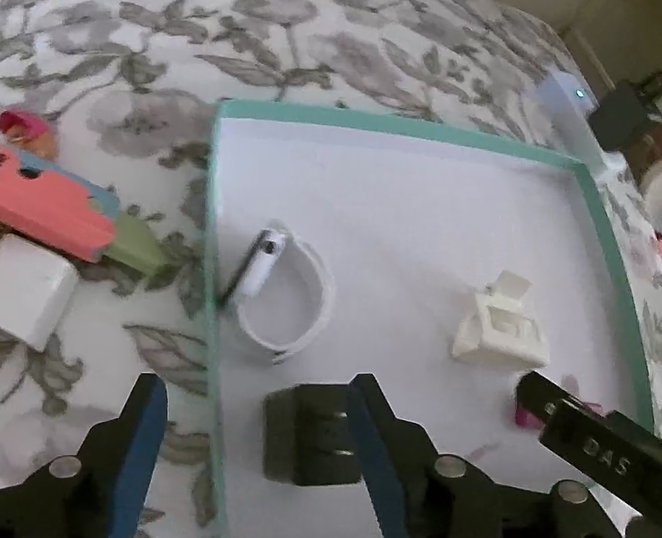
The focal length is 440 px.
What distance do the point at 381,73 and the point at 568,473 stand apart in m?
0.315

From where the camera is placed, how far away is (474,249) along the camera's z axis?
269 mm

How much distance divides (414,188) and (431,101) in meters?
0.096

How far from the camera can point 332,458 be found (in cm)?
14.3

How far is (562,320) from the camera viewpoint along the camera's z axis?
10.80 inches

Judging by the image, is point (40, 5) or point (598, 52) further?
point (598, 52)

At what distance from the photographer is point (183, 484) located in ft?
0.558

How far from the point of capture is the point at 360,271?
0.237 m

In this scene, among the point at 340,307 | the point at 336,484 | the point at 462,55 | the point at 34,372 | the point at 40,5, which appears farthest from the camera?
the point at 462,55

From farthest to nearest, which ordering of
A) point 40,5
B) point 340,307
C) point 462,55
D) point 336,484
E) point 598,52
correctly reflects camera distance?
point 598,52 > point 462,55 > point 40,5 > point 340,307 > point 336,484

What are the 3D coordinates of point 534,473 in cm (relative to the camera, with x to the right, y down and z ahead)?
(12.9, 12.1, 22.4)

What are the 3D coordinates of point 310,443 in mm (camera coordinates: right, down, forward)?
(-6, 60, 143)

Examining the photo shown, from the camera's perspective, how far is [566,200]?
1.071 feet

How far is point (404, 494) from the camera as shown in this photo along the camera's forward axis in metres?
0.075

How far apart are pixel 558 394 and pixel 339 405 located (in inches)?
4.72

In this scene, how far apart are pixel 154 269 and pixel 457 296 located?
0.169 metres

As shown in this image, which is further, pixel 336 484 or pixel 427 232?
pixel 427 232

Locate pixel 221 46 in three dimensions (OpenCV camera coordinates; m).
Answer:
(-0.073, -0.162, 0.279)

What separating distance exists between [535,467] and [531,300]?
0.352 feet

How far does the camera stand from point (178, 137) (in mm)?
237

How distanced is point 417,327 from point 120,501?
0.190 m

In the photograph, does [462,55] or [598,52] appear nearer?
[462,55]

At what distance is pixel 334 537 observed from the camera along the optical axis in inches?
7.06
